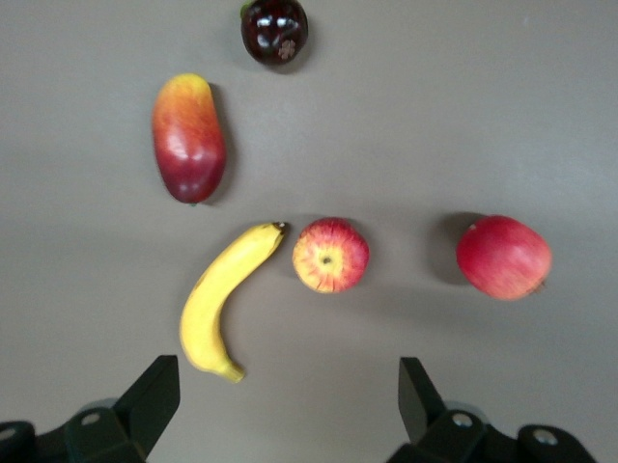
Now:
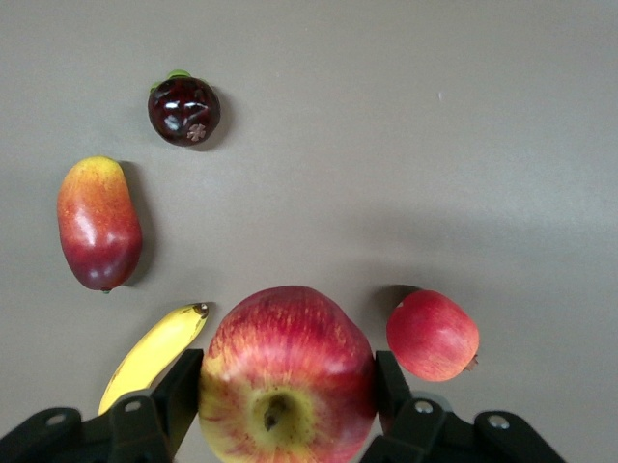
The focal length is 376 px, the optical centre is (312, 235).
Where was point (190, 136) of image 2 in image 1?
[281, 53]
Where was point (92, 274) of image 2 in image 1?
[182, 187]
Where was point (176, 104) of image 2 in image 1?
[268, 20]
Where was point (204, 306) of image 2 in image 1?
[281, 224]
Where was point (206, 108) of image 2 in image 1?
[296, 26]
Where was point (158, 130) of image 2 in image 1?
[250, 47]
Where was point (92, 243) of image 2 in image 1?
[184, 156]
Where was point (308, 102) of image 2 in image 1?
[391, 26]
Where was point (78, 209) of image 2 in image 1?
[174, 121]
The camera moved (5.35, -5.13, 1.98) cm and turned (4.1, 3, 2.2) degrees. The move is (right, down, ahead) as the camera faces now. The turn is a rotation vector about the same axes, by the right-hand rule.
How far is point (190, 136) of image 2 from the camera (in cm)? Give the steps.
In image 1: (281, 53)
Lens distortion: small
With the camera's turn undone = (281, 53) rotated by (-4.1, -3, -2.2) degrees = (256, 86)
Parallax in x = 256 - 190 = 66 px
Pixels from centre = 256 - 312 = -56 px
Depth = (focal length * move right - pixels from centre * move ahead) / parallax = (376 * 5.35 - (-56) * 1.98) / 66 = (2011.6 - (-110.88)) / 66 = 2122.48 / 66 = 32.2 cm
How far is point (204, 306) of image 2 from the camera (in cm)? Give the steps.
In image 1: (281, 224)
Lens distortion: small
With the camera's turn undone = (281, 224) rotated by (-4.1, -3, -2.2) degrees = (261, 253)
Parallax in x = 261 - 204 = 57 px
Pixels from centre = 261 - 312 = -51 px
Depth = (focal length * move right - pixels from centre * move ahead) / parallax = (376 * 5.35 - (-51) * 1.98) / 57 = (2011.6 - (-100.98)) / 57 = 2112.58 / 57 = 37.1 cm
